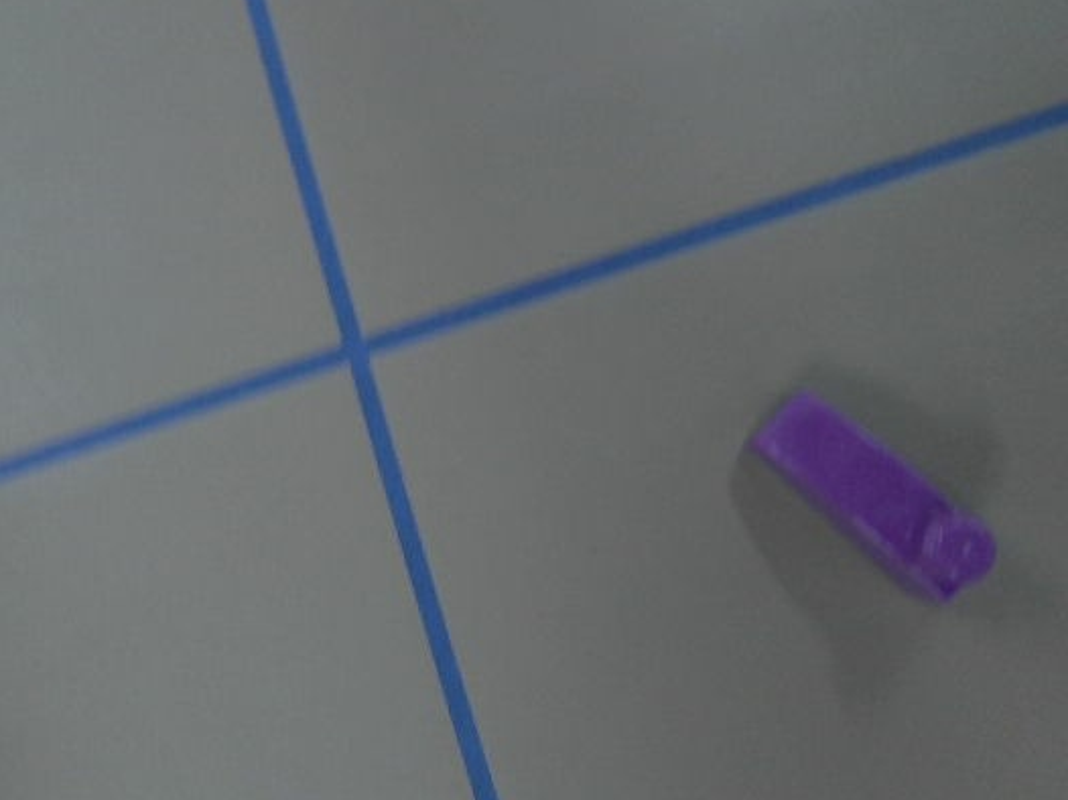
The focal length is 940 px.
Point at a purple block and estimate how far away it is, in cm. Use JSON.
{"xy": [935, 547], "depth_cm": 36.4}
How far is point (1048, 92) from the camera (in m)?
0.43
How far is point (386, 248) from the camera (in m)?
0.46
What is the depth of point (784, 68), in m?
0.44
